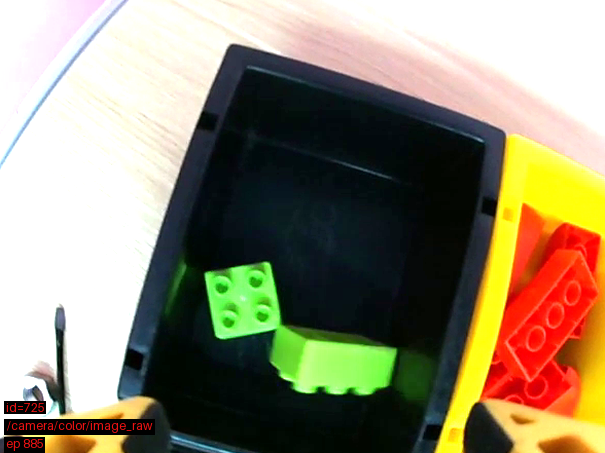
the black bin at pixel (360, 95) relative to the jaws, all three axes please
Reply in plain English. 0.016 metres right, 0.050 metres up and 0.106 metres forward, relative to the hand.
